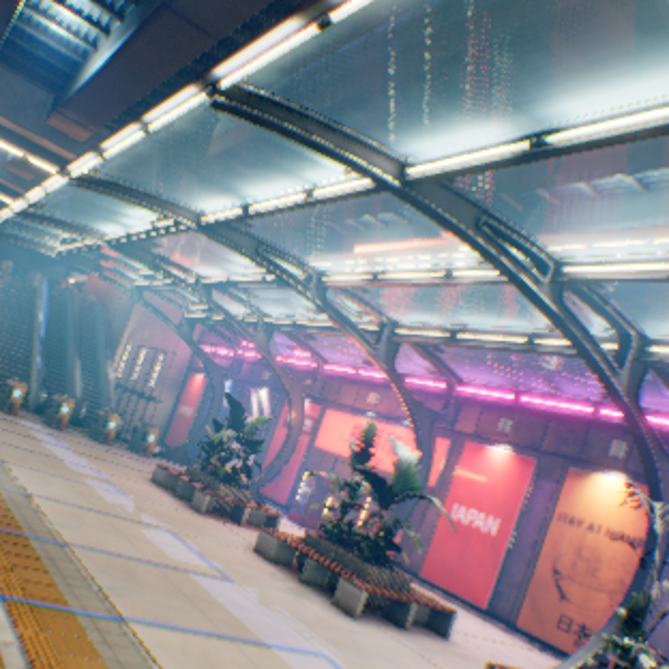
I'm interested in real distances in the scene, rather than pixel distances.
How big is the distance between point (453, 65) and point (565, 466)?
508 inches

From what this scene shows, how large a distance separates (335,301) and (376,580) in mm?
34530

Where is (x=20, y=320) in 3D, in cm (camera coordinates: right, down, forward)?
(-1687, -74, 3494)

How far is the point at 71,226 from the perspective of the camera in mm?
21249

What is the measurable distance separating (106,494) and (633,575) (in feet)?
38.6

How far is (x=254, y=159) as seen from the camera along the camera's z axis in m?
34.8

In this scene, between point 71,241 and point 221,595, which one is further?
point 71,241

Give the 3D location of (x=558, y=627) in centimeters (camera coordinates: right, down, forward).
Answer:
(533, 716, 1692)

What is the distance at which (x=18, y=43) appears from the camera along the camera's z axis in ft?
98.0

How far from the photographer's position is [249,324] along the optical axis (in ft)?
87.3

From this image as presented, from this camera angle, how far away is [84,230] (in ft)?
70.5

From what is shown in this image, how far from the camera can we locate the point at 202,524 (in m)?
16.7

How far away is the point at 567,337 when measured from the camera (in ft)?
42.8

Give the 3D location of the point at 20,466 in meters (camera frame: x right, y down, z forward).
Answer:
(-7.40, 3.09, 15.04)

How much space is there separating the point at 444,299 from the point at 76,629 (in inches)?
2141

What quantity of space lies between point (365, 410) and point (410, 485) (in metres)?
11.2

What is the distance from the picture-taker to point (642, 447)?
14.5 m

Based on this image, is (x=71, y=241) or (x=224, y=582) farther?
(x=71, y=241)

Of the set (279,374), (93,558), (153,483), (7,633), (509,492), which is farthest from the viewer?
(279,374)

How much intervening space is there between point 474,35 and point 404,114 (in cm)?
507

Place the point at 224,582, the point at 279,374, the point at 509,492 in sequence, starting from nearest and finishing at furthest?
1. the point at 224,582
2. the point at 509,492
3. the point at 279,374

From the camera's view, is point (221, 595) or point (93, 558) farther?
point (221, 595)

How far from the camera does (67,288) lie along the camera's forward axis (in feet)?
135
